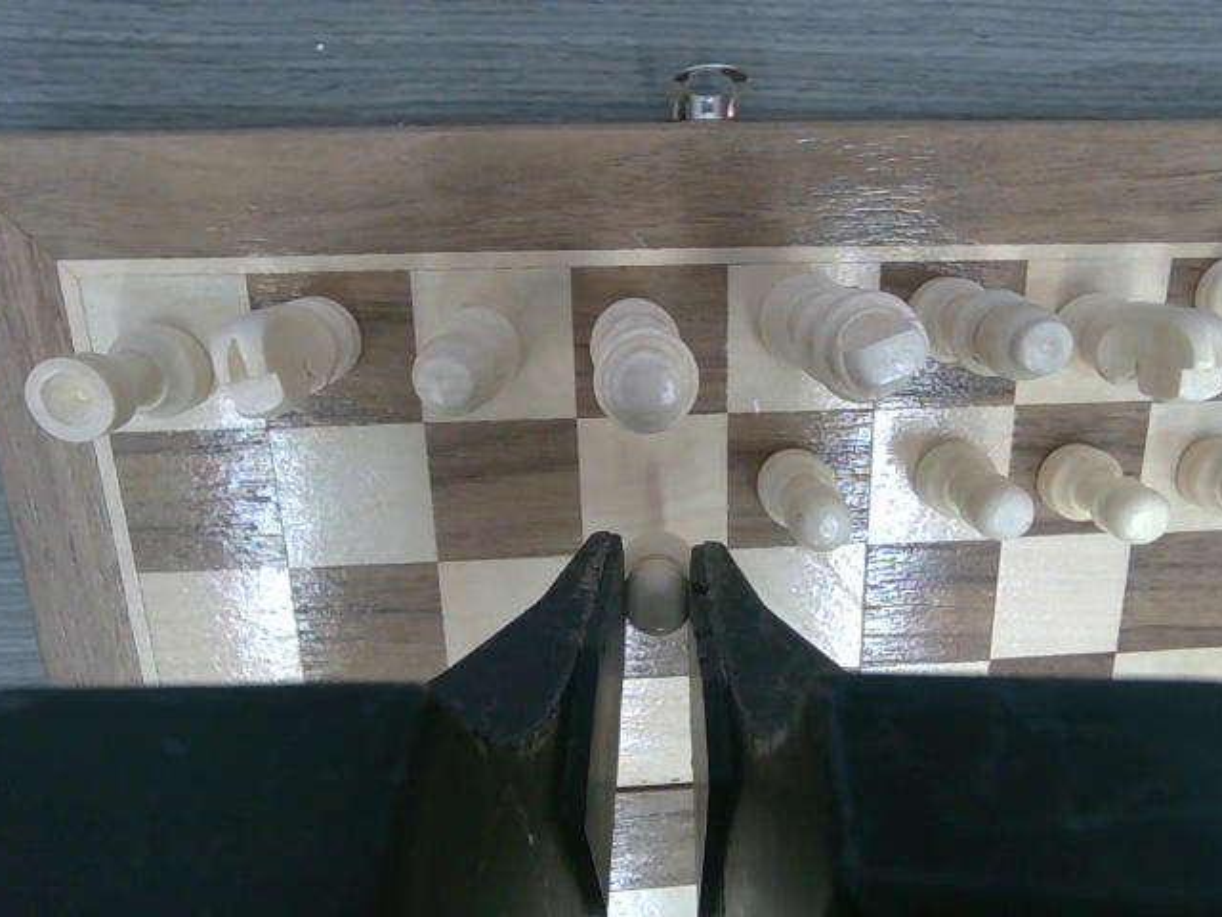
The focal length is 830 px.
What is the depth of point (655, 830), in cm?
19.5
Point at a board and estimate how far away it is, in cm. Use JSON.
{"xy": [317, 545], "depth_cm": 17.0}
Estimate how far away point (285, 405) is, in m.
0.129
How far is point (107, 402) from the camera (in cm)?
13.0
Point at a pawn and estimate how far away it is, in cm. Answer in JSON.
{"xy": [1083, 488], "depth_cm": 16.7}
